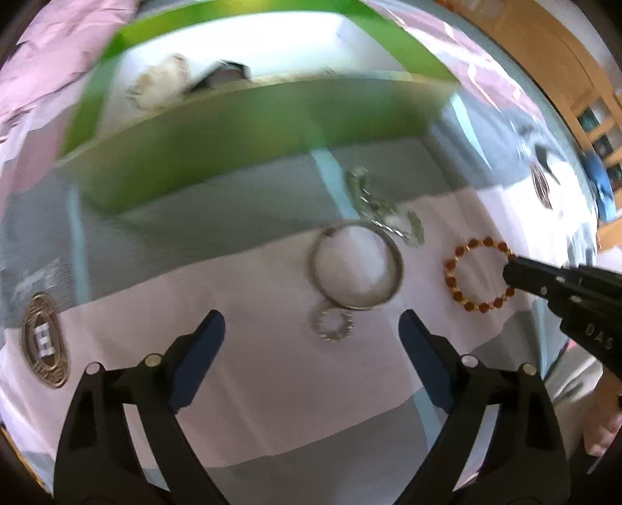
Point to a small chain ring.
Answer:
(332,324)

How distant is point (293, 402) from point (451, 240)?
0.164 metres

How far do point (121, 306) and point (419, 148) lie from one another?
267 millimetres

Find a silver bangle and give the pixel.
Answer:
[356,270]

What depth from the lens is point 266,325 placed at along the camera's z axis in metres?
0.131

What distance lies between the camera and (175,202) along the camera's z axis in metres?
0.141

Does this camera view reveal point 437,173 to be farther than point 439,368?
Yes

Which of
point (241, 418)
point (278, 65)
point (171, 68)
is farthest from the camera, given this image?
point (278, 65)

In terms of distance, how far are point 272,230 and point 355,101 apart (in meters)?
0.096

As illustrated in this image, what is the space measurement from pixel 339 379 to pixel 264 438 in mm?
62

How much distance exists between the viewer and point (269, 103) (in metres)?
0.105

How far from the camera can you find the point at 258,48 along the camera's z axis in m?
0.197

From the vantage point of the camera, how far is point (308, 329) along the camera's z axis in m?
0.134

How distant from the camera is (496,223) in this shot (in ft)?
0.602

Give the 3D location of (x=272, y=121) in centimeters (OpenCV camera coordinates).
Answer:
(-2.2, -7.1, 12.0)

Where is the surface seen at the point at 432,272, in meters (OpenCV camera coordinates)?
(0.088, 0.018, 0.157)

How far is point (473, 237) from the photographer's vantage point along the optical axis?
6.81 inches

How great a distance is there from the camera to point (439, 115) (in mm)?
162

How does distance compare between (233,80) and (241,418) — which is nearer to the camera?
(241,418)
